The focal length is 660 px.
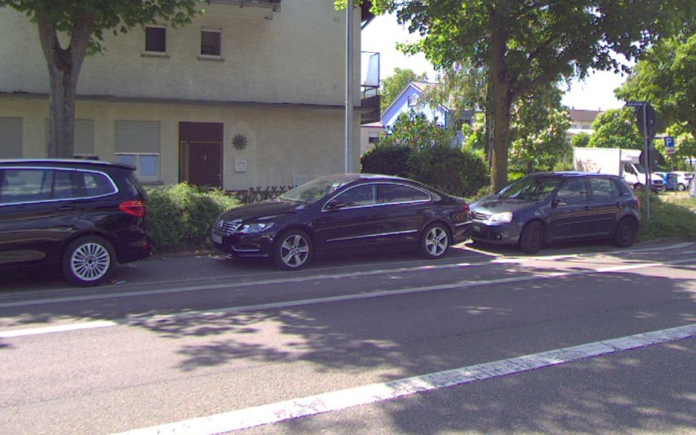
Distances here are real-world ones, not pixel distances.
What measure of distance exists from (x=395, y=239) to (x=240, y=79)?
10.6 metres

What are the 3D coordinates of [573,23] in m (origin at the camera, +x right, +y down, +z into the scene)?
(5.44, -4.49, 15.42)

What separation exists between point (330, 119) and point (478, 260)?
11244 millimetres

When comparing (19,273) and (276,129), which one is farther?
(276,129)

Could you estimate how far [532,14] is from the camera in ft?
56.7

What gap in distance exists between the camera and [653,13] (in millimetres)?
13965

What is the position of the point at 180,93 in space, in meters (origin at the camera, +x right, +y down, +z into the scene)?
(-4.95, -3.53, 19.27)

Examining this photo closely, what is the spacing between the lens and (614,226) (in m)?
13.6

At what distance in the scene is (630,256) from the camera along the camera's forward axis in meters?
10.8

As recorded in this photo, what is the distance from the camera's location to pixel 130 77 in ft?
61.4

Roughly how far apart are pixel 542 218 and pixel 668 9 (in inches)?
207

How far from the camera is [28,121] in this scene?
1790cm

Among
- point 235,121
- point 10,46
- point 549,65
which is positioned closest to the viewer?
point 549,65

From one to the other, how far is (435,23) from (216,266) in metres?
11.4

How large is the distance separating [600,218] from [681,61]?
19.7 metres

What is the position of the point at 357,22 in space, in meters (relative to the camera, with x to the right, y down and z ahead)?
(0.31, -6.20, 21.32)

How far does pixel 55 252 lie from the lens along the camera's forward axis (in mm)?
8741

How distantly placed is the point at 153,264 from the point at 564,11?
10258 mm

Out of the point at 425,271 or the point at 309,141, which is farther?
the point at 309,141

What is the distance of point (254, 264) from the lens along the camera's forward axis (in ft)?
33.8

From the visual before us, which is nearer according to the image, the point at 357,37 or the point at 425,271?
the point at 425,271

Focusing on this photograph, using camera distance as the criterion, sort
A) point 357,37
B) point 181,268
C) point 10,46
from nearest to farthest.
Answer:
point 181,268
point 10,46
point 357,37

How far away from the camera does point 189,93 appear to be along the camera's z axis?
19.3 meters
